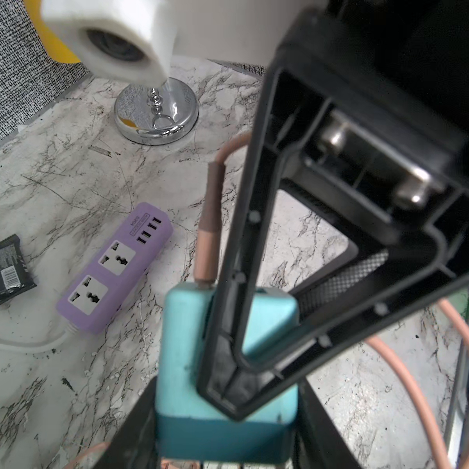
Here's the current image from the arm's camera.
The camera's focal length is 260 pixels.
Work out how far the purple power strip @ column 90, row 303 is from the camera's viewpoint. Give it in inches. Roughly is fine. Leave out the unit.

11

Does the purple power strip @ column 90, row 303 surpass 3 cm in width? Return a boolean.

true

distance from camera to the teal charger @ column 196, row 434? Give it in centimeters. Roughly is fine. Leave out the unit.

7

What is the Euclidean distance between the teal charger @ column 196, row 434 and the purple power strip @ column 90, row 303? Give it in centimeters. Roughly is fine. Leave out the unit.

25

